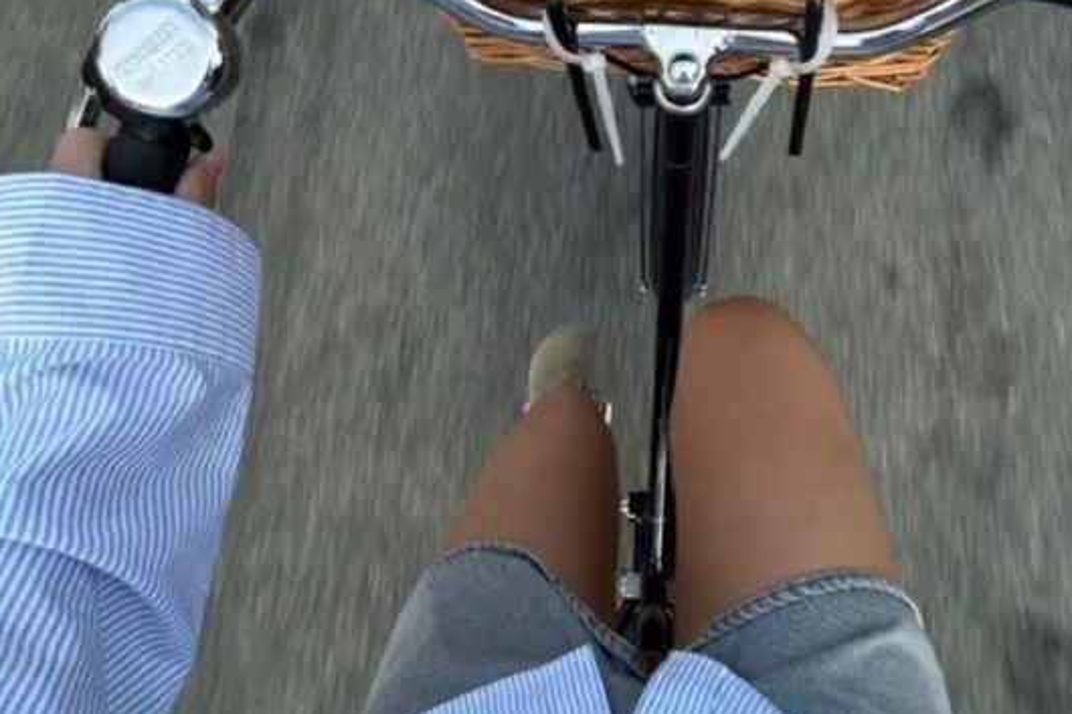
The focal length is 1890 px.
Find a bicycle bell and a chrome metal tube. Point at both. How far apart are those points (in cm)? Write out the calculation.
Bicycle bell: at (160, 55), depth ~ 79.6 cm
Chrome metal tube: at (779, 41), depth ~ 83.4 cm
Difference across the image ~ 26.4 cm
Depth difference = 83.4 - 79.6 = 3.8 cm
Straight-line distance = sqrt(difference across the image**2 + depth difference**2) = sqrt(26.4**2 + 3.8**2) = 26.7 cm
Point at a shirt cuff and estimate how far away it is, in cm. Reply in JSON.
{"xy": [108, 268], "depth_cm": 76.5}
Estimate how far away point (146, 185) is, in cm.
79.8
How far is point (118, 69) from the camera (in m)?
0.791
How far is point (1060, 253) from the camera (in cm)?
146.9
